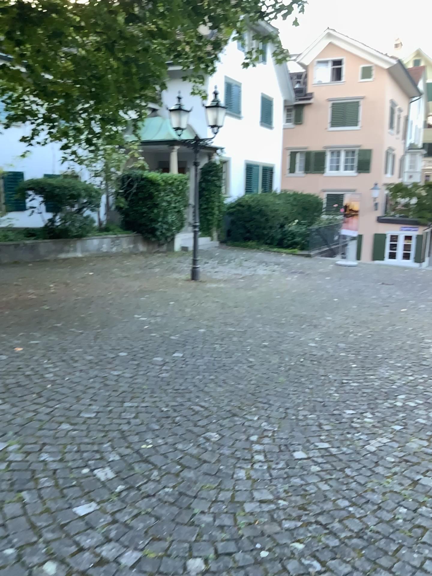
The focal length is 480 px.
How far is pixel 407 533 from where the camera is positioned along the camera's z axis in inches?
84.4

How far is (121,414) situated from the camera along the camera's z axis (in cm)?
326

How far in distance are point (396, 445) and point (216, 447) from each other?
3.72 feet

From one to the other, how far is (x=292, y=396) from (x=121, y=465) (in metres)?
1.68

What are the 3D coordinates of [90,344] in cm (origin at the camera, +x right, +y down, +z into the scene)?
(-126, 63, 486)

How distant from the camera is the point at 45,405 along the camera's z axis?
10.9 ft

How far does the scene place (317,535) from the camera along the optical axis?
2086 millimetres

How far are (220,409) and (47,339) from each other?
7.45ft

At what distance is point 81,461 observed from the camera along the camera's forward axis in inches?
103

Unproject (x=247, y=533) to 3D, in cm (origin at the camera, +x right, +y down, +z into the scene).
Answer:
(14, 109, 209)

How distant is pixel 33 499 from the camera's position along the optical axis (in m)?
2.24

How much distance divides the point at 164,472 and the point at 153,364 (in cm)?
191

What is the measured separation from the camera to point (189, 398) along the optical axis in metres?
3.66

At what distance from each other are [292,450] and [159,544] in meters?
1.12

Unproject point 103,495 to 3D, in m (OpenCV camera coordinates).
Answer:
(-0.54, 1.02, 2.31)

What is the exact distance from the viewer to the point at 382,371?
15.0ft

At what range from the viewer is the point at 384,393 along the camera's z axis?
3.96 meters
